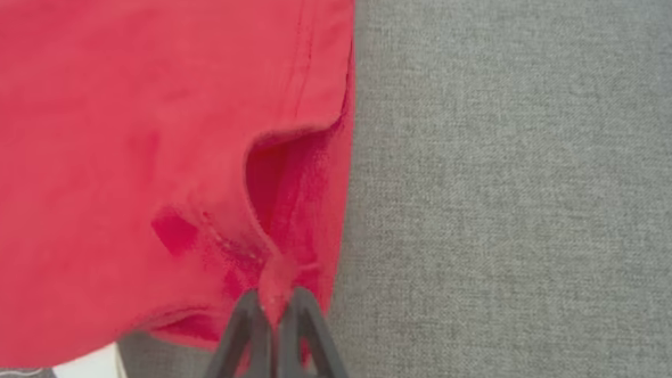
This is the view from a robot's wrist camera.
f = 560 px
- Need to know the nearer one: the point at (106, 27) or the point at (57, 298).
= point at (57, 298)
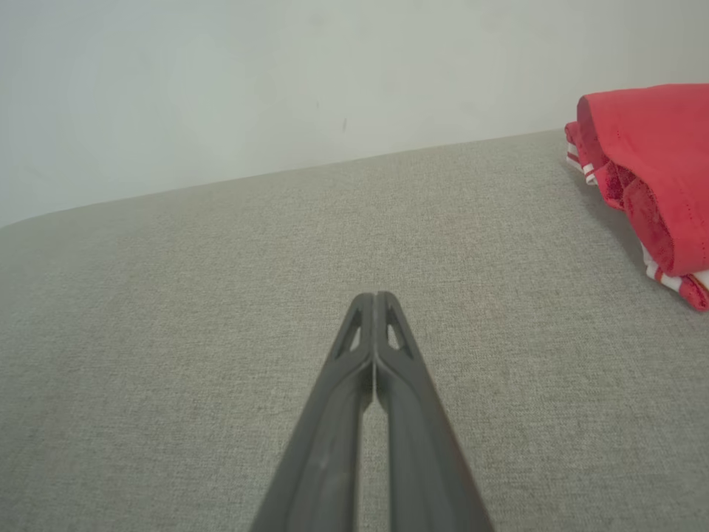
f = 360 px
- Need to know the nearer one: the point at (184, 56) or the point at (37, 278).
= point at (37, 278)
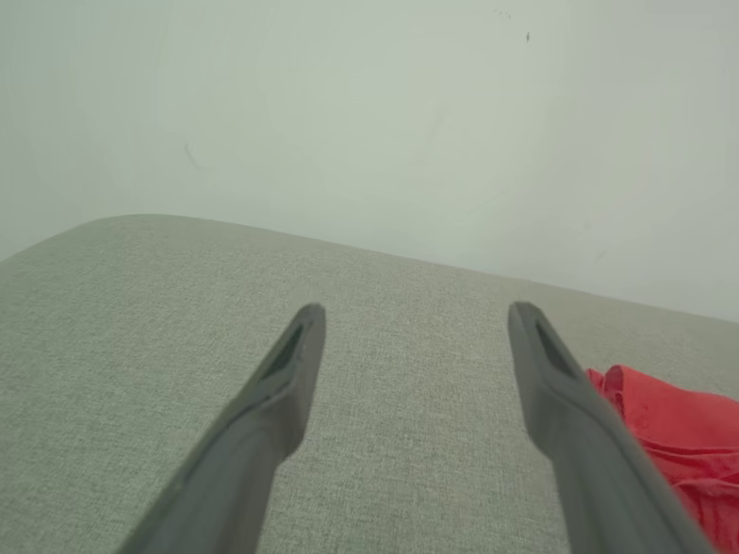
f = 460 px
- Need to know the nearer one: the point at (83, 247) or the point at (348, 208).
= point at (83, 247)
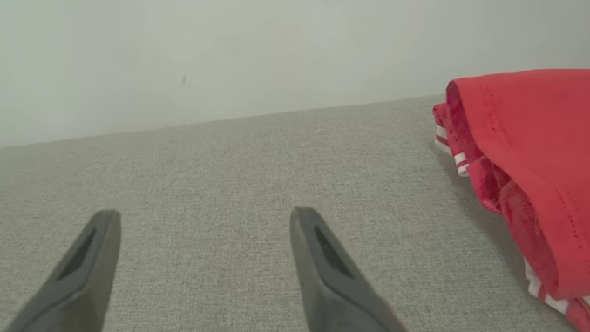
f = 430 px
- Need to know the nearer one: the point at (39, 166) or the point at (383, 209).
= point at (383, 209)
